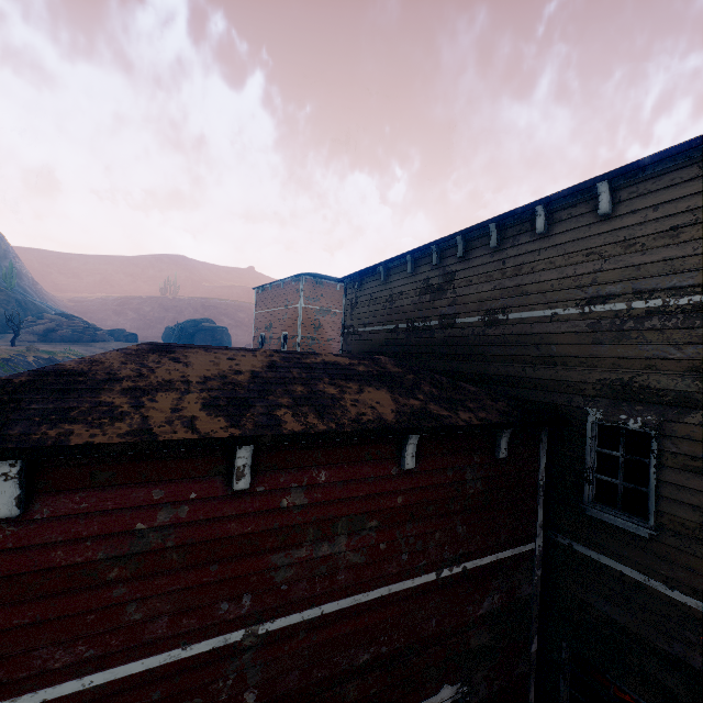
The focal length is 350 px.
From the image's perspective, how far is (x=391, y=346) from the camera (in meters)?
11.1

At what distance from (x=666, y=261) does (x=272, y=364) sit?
232 inches

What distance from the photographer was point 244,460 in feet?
11.6

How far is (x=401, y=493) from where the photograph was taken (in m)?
4.61

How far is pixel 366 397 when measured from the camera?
4.88 m

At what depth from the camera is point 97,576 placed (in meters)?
3.08

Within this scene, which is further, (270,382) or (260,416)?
(270,382)

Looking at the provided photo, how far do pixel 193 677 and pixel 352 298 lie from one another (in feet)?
38.2

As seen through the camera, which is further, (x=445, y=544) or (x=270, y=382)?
(x=445, y=544)

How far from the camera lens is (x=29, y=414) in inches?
118

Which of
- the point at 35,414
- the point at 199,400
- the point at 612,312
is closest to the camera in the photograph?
the point at 35,414

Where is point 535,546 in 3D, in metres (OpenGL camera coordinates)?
(3.07, -3.26, -5.87)

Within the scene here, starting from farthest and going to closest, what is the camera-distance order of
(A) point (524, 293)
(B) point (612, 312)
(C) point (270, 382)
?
(A) point (524, 293), (B) point (612, 312), (C) point (270, 382)

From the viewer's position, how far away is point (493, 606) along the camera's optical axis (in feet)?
17.8

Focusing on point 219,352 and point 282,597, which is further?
point 219,352

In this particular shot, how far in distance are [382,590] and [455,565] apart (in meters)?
1.24

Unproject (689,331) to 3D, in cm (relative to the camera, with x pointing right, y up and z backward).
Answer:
(462, 28, -480)

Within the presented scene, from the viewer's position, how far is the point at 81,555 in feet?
9.95

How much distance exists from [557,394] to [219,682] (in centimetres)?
633

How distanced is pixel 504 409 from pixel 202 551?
15.1 ft

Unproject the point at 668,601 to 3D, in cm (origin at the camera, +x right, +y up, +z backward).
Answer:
(434, -342, -482)

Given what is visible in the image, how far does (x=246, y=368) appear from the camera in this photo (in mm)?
4883

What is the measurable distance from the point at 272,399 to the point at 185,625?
7.67 ft
